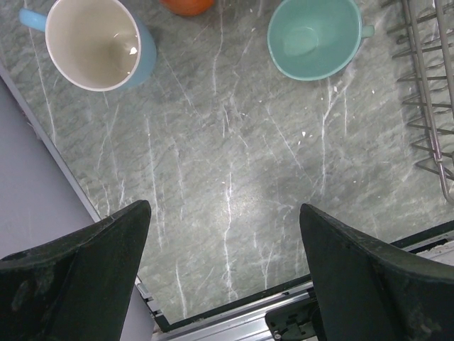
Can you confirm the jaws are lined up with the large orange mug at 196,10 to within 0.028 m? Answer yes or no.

No

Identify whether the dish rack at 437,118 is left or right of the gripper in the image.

Right

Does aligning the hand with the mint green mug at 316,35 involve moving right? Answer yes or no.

Yes

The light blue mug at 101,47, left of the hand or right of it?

Left

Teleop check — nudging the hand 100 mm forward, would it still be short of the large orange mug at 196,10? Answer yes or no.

Yes

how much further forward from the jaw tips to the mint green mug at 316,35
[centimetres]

~25.4 cm

